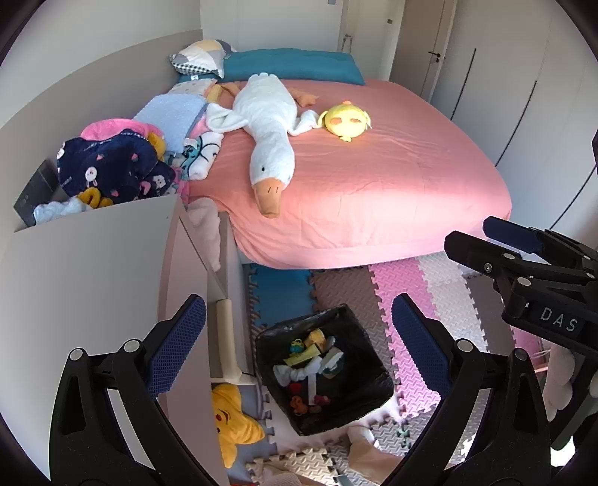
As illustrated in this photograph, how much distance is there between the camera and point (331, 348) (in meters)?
0.763

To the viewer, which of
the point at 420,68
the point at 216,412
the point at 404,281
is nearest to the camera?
the point at 216,412

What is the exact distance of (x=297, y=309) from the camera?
925 millimetres

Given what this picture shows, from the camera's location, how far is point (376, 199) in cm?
74.1

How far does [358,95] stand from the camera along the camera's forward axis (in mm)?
1282

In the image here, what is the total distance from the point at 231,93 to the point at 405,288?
1423mm

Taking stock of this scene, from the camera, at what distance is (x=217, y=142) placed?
0.738m

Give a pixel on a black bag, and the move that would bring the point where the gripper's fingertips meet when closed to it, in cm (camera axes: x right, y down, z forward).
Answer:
(366, 396), offset (20.9, 46.6, 45.3)

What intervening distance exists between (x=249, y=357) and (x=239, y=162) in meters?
0.647

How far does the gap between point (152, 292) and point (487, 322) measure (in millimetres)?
1396

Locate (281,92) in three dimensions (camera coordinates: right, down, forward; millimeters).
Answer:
(-80, -616, 834)

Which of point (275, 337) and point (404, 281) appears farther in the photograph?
point (404, 281)

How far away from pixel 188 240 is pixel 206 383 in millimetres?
204

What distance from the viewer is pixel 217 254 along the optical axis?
0.552 metres

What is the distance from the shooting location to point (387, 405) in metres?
0.687

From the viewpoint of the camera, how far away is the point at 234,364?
0.420 metres

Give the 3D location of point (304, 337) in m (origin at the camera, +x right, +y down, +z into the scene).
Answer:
(0.018, 0.378, 0.824)

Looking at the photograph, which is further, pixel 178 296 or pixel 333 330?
pixel 333 330
